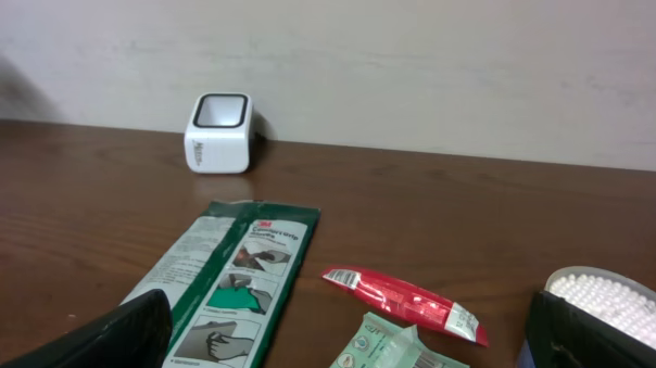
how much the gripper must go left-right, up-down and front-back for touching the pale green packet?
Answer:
2.7 centimetres right / 13.0 centimetres down / 9.6 centimetres forward
